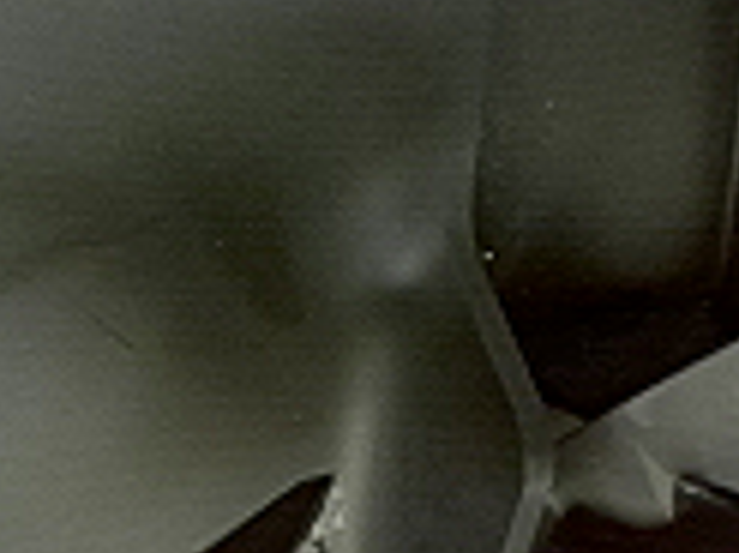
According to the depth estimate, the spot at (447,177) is 15.4 centimeters from the camera.
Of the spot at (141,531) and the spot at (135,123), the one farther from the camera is the spot at (141,531).
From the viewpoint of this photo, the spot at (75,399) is 12.7 centimeters away.
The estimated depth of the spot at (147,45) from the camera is 11.3 centimeters.
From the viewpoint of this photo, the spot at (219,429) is 14.3 centimeters away.
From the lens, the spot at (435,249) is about 15.6 centimeters away.
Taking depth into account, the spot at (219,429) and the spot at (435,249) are 7.7 centimeters apart.
